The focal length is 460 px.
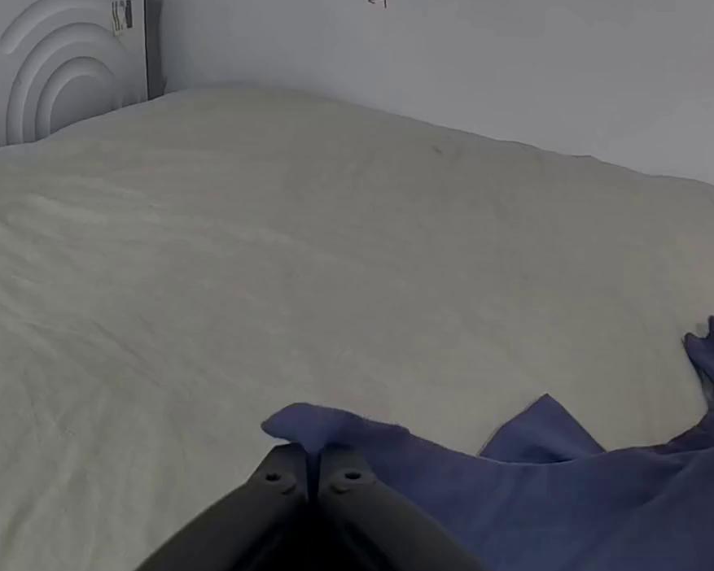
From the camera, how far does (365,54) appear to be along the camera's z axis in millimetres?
1034

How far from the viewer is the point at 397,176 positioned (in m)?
0.67

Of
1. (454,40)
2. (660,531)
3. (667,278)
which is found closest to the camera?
(660,531)

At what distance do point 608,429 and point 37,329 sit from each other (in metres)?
0.46

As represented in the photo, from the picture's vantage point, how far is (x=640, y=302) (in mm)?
465

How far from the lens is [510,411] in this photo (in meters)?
0.33

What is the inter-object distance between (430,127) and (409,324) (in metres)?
0.68

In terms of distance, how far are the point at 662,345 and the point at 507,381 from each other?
7.90 inches

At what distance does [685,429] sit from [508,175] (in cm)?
53.3

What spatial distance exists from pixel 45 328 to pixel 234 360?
16.7 cm

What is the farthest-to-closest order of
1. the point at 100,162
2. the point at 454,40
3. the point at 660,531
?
the point at 454,40 > the point at 100,162 > the point at 660,531

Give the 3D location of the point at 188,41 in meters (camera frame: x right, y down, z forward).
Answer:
(-0.471, -0.691, 1.126)

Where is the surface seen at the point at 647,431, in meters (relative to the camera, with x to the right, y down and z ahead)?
(0.234, 0.120, 0.317)

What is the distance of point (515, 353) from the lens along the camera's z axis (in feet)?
1.25

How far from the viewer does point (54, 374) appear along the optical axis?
0.29 m

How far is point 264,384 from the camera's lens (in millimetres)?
322

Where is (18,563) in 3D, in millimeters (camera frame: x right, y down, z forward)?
(-182, 162, 180)

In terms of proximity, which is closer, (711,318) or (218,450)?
(218,450)

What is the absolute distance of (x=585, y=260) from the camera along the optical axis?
53.2cm

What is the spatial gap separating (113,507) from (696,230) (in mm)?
889

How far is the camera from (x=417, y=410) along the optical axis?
1.052ft

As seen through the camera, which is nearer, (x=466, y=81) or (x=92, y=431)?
(x=92, y=431)

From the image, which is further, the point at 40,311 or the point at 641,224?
the point at 641,224
